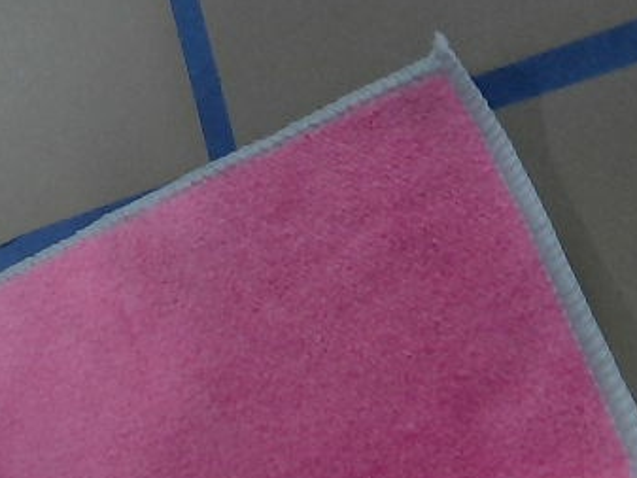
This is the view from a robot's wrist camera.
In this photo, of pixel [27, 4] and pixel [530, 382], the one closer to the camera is pixel [530, 382].
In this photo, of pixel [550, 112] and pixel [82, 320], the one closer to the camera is pixel [550, 112].
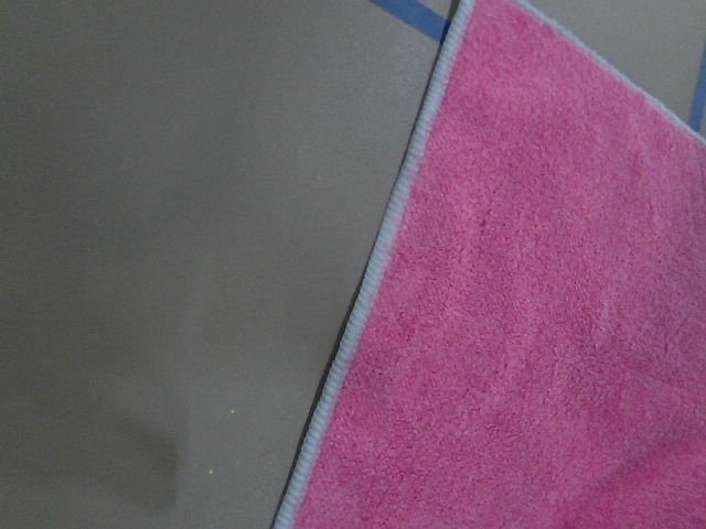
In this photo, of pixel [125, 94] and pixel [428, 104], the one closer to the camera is pixel [125, 94].
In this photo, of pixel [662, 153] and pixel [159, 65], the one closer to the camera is pixel [159, 65].
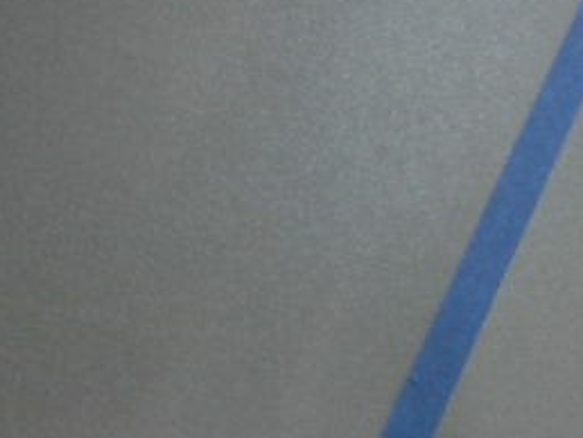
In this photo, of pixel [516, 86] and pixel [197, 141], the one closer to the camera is pixel [197, 141].
